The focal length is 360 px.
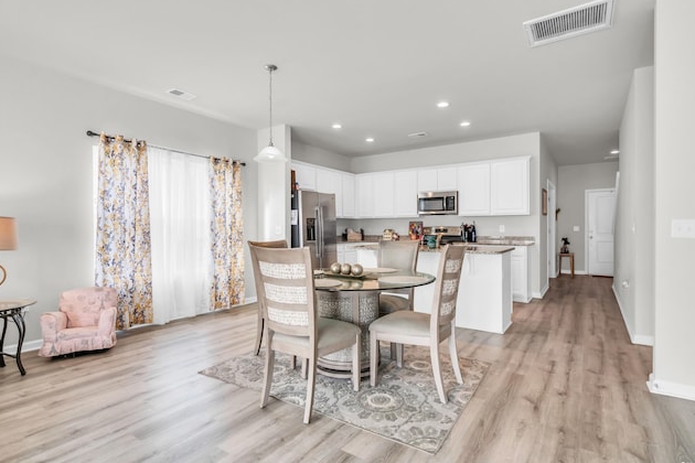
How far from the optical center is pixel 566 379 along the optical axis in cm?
271

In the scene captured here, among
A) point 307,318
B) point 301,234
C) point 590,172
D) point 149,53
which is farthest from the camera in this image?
point 590,172

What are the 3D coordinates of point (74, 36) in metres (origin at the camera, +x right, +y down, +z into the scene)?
(-2.17, -1.55, 2.89)

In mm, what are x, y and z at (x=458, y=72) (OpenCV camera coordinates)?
(1083, -1557, 3564)

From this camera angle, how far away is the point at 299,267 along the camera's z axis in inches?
81.9

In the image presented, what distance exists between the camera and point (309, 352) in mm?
2163

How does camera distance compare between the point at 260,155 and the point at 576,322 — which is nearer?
the point at 260,155

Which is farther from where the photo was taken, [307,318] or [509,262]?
[509,262]

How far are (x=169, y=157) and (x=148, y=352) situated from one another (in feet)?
7.82

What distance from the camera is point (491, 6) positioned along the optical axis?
2.51 meters

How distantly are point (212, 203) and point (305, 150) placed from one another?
2.21 meters

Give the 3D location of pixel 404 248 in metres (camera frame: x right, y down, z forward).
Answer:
(0.57, 0.17, 3.64)

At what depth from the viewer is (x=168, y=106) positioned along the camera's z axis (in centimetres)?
452

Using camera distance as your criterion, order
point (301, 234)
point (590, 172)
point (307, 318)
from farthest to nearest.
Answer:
point (590, 172)
point (301, 234)
point (307, 318)

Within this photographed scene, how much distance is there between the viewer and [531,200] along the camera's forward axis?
5895 mm

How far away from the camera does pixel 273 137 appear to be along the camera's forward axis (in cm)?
546

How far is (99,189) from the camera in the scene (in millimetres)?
3847

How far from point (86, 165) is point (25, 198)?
2.08 ft

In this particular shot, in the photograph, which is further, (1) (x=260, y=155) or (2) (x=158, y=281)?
(2) (x=158, y=281)

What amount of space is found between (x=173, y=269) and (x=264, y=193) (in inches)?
67.5

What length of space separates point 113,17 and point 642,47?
420cm

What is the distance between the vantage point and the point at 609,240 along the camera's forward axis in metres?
8.30

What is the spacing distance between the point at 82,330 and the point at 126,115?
7.77 ft
